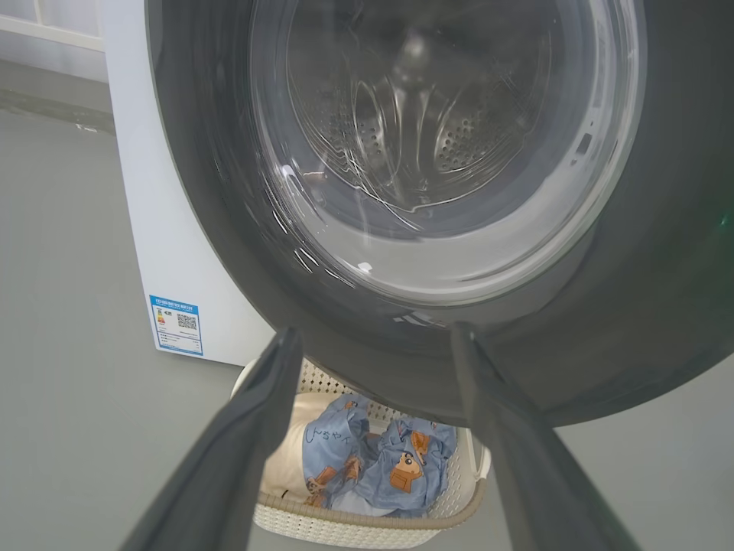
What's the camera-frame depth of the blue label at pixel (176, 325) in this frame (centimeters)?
55.3 cm
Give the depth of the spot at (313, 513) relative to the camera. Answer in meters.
0.359 m
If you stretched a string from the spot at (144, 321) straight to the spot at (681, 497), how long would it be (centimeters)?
93.6 cm
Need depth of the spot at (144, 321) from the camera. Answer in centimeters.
65.1 cm
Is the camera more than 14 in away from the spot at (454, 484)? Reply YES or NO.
YES
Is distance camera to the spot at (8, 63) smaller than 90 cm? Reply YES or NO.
NO
